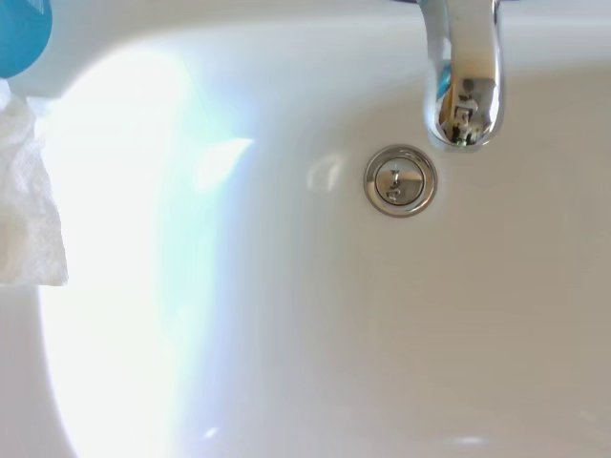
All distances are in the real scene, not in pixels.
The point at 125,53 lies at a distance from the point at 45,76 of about 43 mm.
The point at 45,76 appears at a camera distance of 302 mm.
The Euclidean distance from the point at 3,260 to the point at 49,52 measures 110 mm.
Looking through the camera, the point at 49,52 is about 301 mm away.
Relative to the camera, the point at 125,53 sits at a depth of 309 mm.
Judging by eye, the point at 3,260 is 278 mm from the camera.
